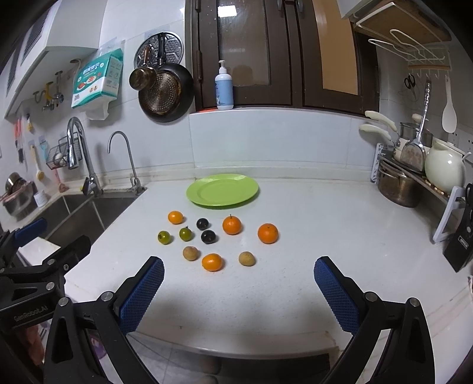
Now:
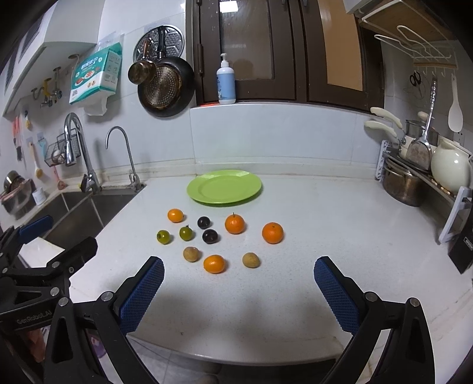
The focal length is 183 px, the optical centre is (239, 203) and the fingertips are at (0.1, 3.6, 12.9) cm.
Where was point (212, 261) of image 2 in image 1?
[210, 260]
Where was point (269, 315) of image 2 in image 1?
[264, 310]
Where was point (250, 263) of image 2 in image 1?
[246, 261]
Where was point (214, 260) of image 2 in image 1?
[212, 259]
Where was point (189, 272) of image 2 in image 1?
[188, 270]
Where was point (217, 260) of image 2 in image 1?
[215, 258]
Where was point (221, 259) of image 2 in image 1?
[219, 258]
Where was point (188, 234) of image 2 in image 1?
[187, 234]
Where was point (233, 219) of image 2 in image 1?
[230, 220]
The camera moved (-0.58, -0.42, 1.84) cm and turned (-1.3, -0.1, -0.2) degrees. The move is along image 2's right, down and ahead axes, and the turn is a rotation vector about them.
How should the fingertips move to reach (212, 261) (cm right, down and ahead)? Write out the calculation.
In image 1: (210, 260)
Lens distortion: small
Without the rotation = (210, 260) rotated by (1.3, 0.1, 0.2) degrees = (210, 255)
Disparity in y = 255 - 261 = -6 px, too small to triangulate
Estimated depth ~ 27.7 cm
Right of the camera ~ -4.1 cm
Down from the camera ~ 9.3 cm
From the fingertips = (right, down, depth) - fingertips = (-4.1, 9.3, 27.7) - (0.1, 3.6, 12.9) = (-4.2, 5.7, 14.8) cm
Would the fingertips close on that exact spot? no
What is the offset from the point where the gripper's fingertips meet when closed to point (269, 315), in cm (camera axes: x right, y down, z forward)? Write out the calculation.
In image 1: (264, 310)
Lens distortion: too large to triangulate
Estimated depth ~ 21.4 cm
Right of the camera ~ 4.2 cm
Down from the camera ~ 15.4 cm
From the fingertips = (right, down, depth) - fingertips = (4.2, 15.4, 21.4) - (0.1, 3.6, 12.9) = (4.1, 11.8, 8.5) cm
Would the fingertips close on that exact spot? no
